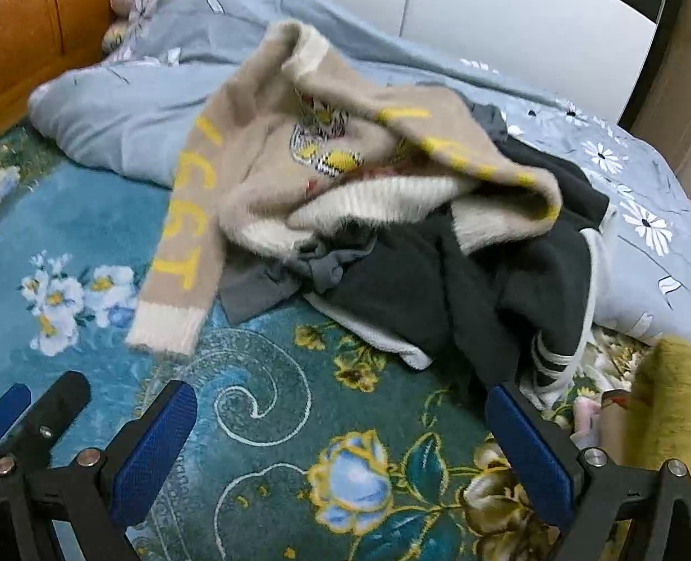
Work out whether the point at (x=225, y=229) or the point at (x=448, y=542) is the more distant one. point at (x=225, y=229)
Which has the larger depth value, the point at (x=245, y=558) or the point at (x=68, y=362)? point at (x=68, y=362)
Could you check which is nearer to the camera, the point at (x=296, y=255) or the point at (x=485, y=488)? point at (x=485, y=488)
